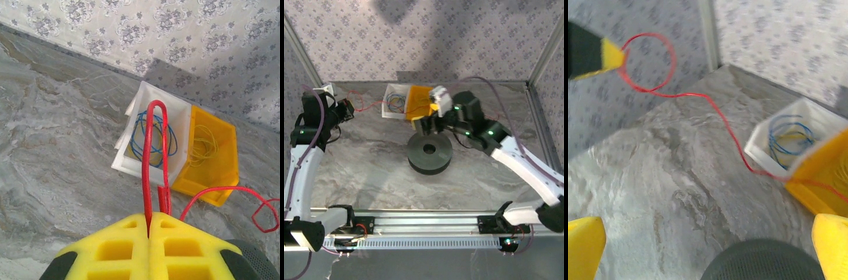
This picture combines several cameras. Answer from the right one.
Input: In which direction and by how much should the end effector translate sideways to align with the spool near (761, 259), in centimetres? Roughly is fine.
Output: From here, 8 cm to the right.
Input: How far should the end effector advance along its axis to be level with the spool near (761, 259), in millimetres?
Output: 152 mm more.
